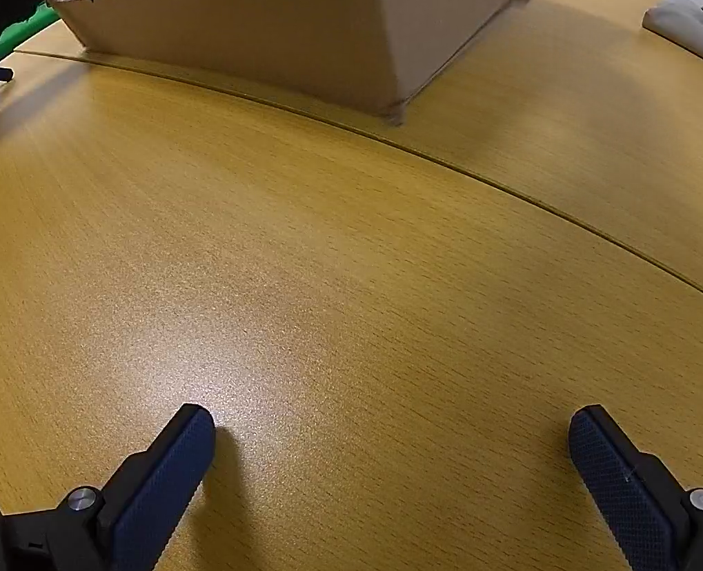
Query: Check whether pixel <651, 20> lies at a greater depth than pixel <701, 142>.
a. Yes
b. No
Result: a
Query: Need to know the nearer one: pixel <567, 6> or pixel <225, 518>.
a. pixel <225, 518>
b. pixel <567, 6>
Result: a
Query: depth of pixel <228, 124>
a. 9 centimeters
b. 6 centimeters
c. 22 centimeters
d. 14 centimeters
Result: c
Query: Give an estimate of the distance between pixel <651, 20> and pixel <701, 142>.
a. 27 centimeters
b. 6 centimeters
c. 12 centimeters
Result: a
Query: depth check: pixel <88, 72> vs pixel <159, 13>, which is farther
a. pixel <88, 72>
b. pixel <159, 13>
Result: a
